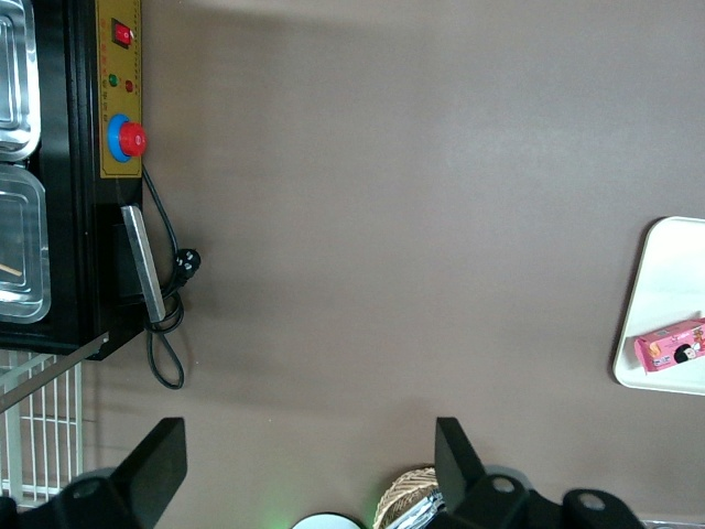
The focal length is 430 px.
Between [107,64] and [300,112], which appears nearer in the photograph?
[107,64]

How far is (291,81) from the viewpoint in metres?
0.57

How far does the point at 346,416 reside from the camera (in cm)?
67.1

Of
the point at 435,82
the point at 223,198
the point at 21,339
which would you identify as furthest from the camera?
the point at 223,198

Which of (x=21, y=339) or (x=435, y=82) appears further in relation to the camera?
(x=435, y=82)

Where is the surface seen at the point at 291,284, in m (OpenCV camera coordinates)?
(-0.094, 0.021, 0.630)

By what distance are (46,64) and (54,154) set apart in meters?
0.09

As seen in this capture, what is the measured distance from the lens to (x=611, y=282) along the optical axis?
0.61 meters

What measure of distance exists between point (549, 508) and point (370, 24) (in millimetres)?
593

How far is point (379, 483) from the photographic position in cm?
69.3

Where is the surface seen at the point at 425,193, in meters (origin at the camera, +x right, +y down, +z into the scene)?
(0.098, -0.107, 0.596)

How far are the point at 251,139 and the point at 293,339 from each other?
0.972ft

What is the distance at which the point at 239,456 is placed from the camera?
691 mm

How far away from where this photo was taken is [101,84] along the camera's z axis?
47.7 centimetres

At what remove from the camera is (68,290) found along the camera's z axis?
473mm

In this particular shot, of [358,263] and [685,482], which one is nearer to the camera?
[358,263]

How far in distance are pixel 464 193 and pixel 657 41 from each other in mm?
306

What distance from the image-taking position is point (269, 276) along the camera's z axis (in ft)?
2.06

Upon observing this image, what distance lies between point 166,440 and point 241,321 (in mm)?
538

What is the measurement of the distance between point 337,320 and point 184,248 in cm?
24.6

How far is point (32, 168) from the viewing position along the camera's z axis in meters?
0.45

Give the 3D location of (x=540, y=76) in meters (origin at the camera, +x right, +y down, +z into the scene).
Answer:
(0.243, -0.255, 0.560)

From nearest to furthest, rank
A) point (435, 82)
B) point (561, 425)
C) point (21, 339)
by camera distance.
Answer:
point (21, 339) → point (435, 82) → point (561, 425)
